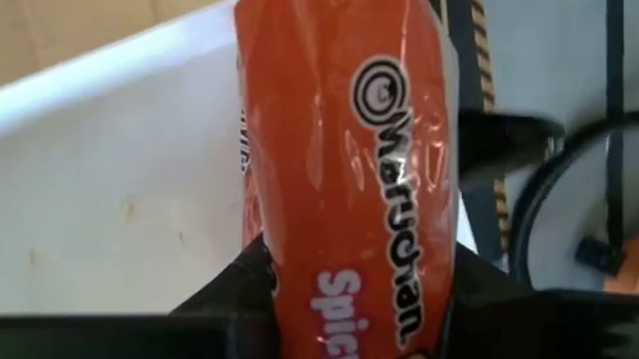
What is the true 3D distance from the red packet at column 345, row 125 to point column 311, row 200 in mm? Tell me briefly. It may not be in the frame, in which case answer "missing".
12mm
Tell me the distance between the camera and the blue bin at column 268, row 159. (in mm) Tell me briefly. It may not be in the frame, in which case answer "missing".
missing
